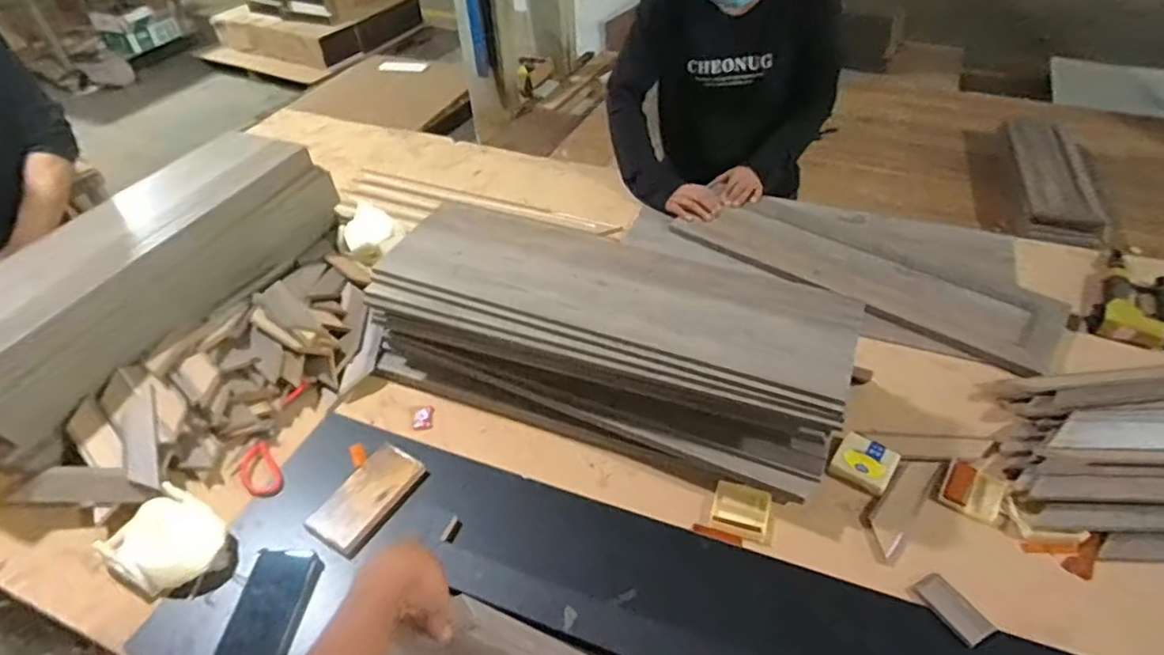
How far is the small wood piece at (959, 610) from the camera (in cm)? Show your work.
Edge pixels: (921, 578), (984, 640)
Real size ≈ 10.3 cm
Size in pixels = sqrt((984 - 921)^2 + (640 - 578)^2) = 88 px
Focal length ≈ 630 px
Depth = focal length * real size / size in pixels = 630 * 10.3 / 88 = 73.7 cm
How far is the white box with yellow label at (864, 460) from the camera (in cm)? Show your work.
Edge pixels: (835, 449), (891, 479)
Real size ≈ 8.8 cm
Size in pixels = sqrt((891 - 835)^2 + (479 - 449)^2) = 64 px
Depth = focal length * real size / size in pixels = 630 * 8.8 / 64 = 86.6 cm
